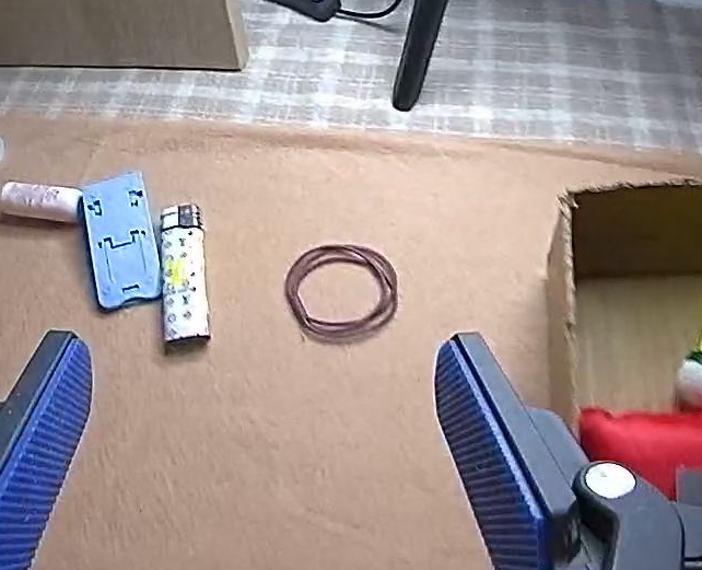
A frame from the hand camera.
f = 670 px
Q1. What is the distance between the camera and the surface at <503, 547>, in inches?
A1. Roughly 3 inches.

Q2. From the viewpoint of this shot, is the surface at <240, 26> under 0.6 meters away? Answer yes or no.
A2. Yes

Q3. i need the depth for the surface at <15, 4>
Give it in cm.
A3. The depth is 42 centimeters.

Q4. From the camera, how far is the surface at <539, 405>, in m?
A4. The depth is 0.29 meters.

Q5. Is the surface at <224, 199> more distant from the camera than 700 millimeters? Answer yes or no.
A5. No

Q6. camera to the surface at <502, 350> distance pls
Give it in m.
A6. Maybe 0.31 meters.

